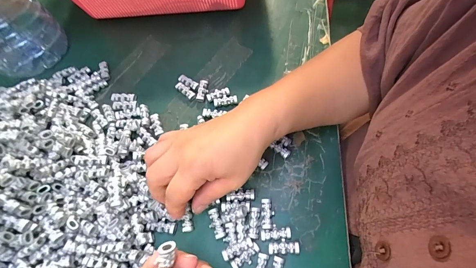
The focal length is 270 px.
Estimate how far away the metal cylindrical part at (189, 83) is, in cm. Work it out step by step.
Opposite edges: (179, 76), (198, 87)
Real span ≈ 2.9 cm
Span in pixels = √((198 − 179)² + (87 − 76)²) = 22 px
Distance from the camera = focal length × real span ÷ span in pixels = 270 × 2.9 ÷ 22 = 35.6 cm
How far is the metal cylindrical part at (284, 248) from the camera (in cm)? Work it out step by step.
Opposite edges: (268, 247), (299, 247)
Real span ≈ 3.1 cm
Span in pixels = 299 − 268 = 31 px
Distance from the camera = focal length × real span ÷ span in pixels = 270 × 3.1 ÷ 31 = 27.0 cm
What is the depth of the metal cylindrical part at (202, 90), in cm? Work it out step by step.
Opposite edges: (205, 79), (200, 101)
Real span ≈ 3.0 cm
Span in pixels = √((205 − 200)² + (101 − 79)²) = 23 px
Distance from the camera = focal length × real span ÷ span in pixels = 270 × 3.0 ÷ 23 = 35.2 cm
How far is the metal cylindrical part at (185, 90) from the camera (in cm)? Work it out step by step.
Opposite edges: (176, 83), (194, 98)
Real span ≈ 3.1 cm
Span in pixels = √((194 − 176)² + (98 − 83)²) = 23 px
Distance from the camera = focal length × real span ÷ span in pixels = 270 × 3.1 ÷ 23 = 36.4 cm
